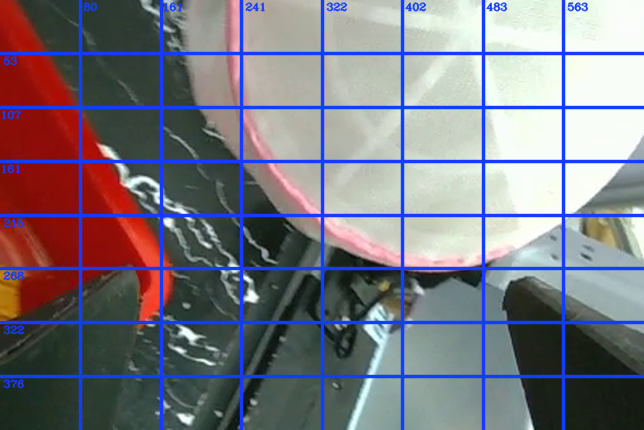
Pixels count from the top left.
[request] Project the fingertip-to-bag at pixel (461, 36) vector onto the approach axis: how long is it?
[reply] 0.068 m.
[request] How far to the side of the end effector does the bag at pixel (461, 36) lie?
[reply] 0.037 m right.
